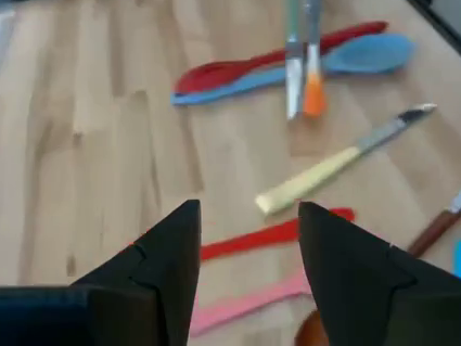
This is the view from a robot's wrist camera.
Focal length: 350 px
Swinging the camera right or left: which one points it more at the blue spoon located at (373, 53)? right
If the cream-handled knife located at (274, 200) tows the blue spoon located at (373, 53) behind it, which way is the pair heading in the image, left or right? left
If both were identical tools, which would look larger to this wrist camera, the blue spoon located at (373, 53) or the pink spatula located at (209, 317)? the pink spatula
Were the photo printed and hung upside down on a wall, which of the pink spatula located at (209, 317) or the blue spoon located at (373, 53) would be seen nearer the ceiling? the pink spatula
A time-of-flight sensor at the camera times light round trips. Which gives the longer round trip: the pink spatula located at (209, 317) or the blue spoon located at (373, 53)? the blue spoon
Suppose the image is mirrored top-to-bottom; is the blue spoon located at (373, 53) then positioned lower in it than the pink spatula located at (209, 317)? yes
